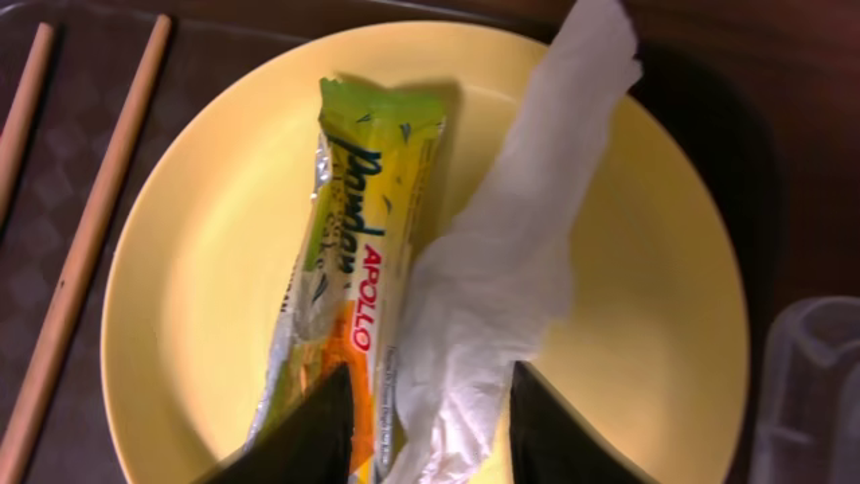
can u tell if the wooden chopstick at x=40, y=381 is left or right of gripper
Left
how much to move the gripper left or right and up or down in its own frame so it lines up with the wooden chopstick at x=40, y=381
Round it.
Left by 0.13 m and down by 0.03 m
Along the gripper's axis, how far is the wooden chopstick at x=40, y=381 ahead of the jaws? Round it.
Roughly 0.04 m
